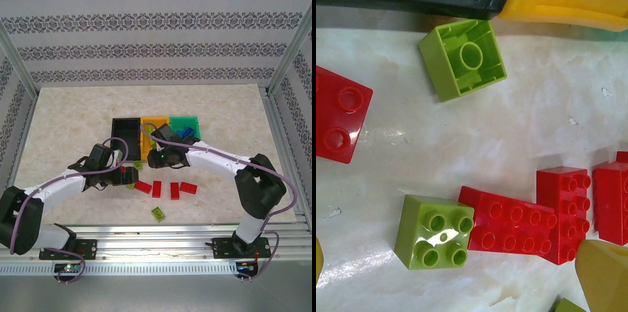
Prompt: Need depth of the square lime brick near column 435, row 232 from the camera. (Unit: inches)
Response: 4.6 inches

